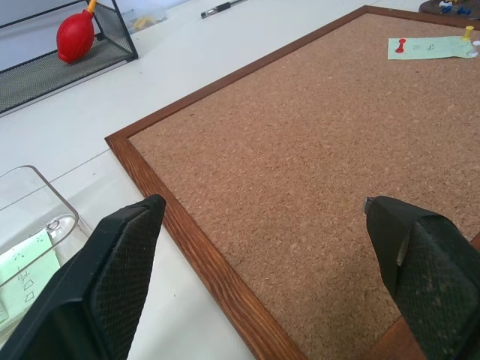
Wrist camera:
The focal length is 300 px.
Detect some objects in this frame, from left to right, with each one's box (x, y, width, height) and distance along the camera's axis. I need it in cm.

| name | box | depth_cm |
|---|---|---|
| green paper note | [0, 230, 60, 102] | 15.8 |
| black mesh tray | [0, 1, 138, 113] | 43.9 |
| red rubber air blower | [56, 0, 41, 63] | 44.8 |
| framed cork board | [106, 6, 374, 353] | 21.9 |
| clear plastic box | [122, 2, 45, 32] | 56.9 |
| green paper note | [388, 36, 85, 24] | 30.1 |
| blue push pin | [457, 7, 14, 9] | 34.7 |
| white push pin | [467, 40, 13, 17] | 27.9 |

